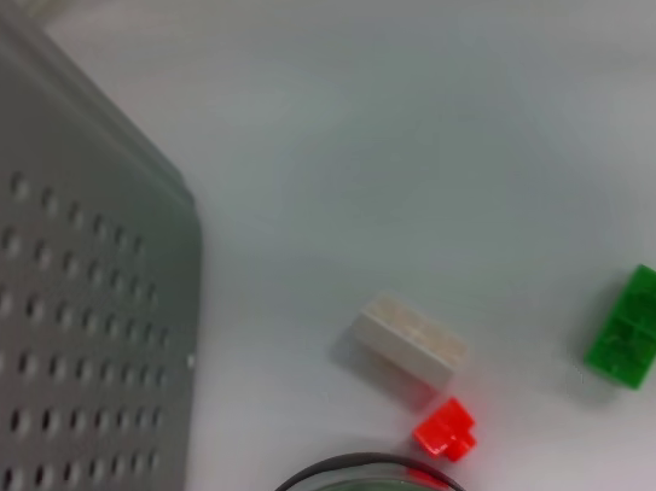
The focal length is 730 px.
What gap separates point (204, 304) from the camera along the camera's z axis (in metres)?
0.239

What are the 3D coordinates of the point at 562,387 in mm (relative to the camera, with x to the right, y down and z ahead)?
(68, 41, 214)

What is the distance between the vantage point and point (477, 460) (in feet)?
0.703

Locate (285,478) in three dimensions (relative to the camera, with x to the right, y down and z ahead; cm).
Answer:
(-1.3, 7.0, 22.3)

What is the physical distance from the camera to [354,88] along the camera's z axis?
0.806 ft

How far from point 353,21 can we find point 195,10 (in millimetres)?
58

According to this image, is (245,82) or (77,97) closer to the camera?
(77,97)

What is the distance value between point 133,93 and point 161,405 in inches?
4.65

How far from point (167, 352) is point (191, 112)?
3.67 inches

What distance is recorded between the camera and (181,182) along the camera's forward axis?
9.13 inches

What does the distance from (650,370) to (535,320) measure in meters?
0.034

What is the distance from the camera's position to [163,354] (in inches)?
7.76

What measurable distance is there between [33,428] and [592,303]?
155 mm

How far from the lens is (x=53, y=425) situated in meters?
0.145

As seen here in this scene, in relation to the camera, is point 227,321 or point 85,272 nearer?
point 85,272

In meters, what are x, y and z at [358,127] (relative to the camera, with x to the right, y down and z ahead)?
(0.010, -0.039, 0.243)

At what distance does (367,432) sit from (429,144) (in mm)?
93

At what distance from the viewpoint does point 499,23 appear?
0.241 meters

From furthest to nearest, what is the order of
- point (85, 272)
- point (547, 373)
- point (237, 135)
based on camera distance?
1. point (237, 135)
2. point (547, 373)
3. point (85, 272)

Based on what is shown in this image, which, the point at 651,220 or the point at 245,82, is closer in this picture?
the point at 651,220

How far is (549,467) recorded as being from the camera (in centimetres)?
21.1

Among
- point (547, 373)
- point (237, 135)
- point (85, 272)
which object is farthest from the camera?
point (237, 135)

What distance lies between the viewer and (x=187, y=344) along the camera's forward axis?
21.5cm
